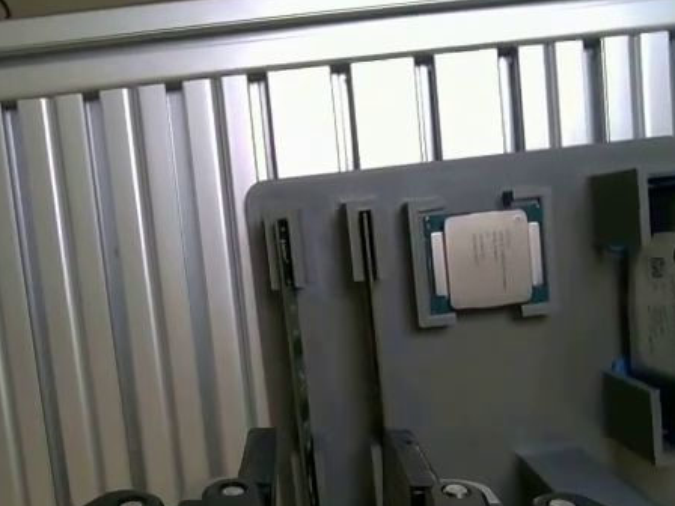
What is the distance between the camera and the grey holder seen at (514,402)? 289 mm
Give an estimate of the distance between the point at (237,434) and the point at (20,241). 145 mm
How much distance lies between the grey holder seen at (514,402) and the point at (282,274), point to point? 130 mm
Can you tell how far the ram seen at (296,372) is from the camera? 264 mm
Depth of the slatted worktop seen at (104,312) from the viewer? 286 mm
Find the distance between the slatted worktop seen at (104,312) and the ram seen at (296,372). 103 mm
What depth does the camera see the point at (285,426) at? 289 mm
